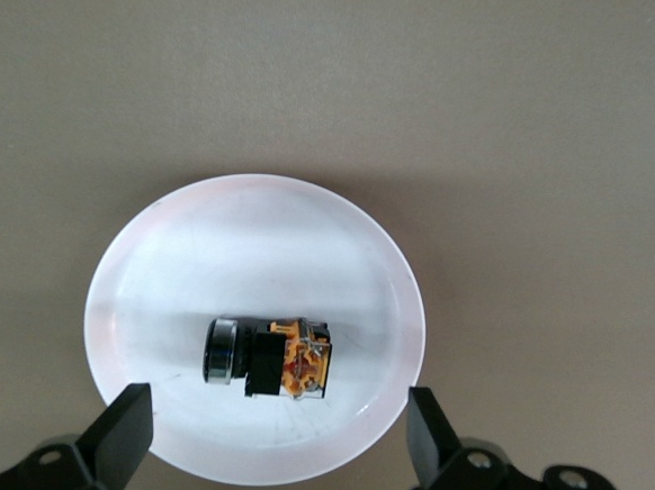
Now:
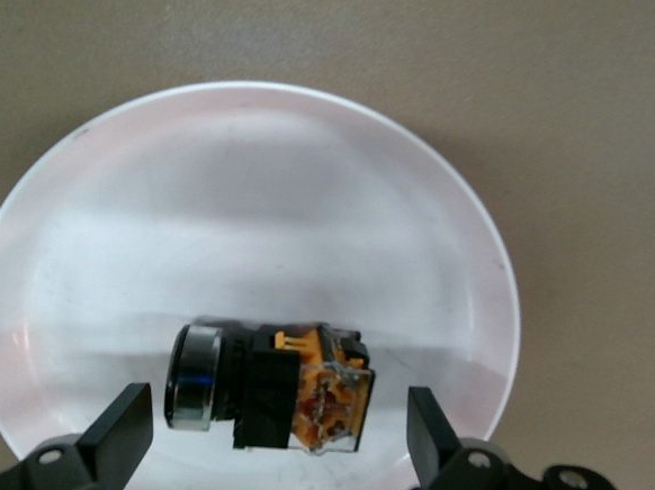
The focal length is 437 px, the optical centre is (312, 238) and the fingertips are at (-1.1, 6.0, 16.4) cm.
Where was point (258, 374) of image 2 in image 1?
[260, 349]
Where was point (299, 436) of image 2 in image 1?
[286, 387]
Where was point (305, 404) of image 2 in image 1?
[289, 365]
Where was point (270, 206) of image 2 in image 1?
[266, 243]
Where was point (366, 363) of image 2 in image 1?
[328, 340]
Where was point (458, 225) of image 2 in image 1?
[383, 252]
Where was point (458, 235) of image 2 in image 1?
[384, 259]
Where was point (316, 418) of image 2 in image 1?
[297, 375]
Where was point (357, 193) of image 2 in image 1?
[320, 234]
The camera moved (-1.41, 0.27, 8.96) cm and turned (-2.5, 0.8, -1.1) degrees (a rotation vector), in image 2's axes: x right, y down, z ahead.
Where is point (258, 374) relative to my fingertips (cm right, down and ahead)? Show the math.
Match in image 1: (260, 349)
Lens distortion: small
Corrected for the turn = (260, 349) rotated by (2.5, -0.8, 1.1) degrees = (252, 328)
Parallax in y = 328 - 374 = -46 px
Pixels from centre = 328 - 238 = 90 px
Depth = (focal length × move down - pixels from centre × move ahead) / parallax = (437 × 0.27 - 90 × 8.96) / (-46) = (117.99 - 806.4) / (-46) = -688.41 / (-46) = 15.0 cm
Right of the camera = (x - centre x) × depth / focal length = (258 - 312) × 15.0 / 437 = -1.9 cm
Down from the camera = (y - centre y) × depth / focal length = (374 - 238) × 15.0 / 437 = 4.7 cm
Offset = (right, down, depth) - fingertips = (-1.9, 4.7, 15.0) - (-1.1, 6.0, 16.4) = (-0.8, -1.3, -1.4) cm
Between the fingers? maybe
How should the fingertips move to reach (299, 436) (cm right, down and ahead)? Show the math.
Match in image 1: (286, 387)
Lens distortion: small
Corrected for the turn = (286, 387) rotated by (2.5, -0.8, 1.1) degrees = (278, 366)
Parallax in y = 366 - 436 = -70 px
Pixels from centre = 366 - 238 = 128 px
Depth = (focal length × move down - pixels from centre × move ahead) / parallax = (437 × 0.27 - 128 × 8.96) / (-70) = (117.99 - 1146.88) / (-70) = -1028.89 / (-70) = 14.7 cm
Right of the camera = (x - centre x) × depth / focal length = (299 - 312) × 14.7 / 437 = -0.4 cm
Down from the camera = (y - centre y) × depth / focal length = (436 - 238) × 14.7 / 437 = 6.7 cm
Offset = (right, down, depth) - fingertips = (-0.4, 6.7, 14.7) - (-1.1, 6.0, 16.4) = (0.7, 0.7, -1.7) cm
Between the fingers? yes
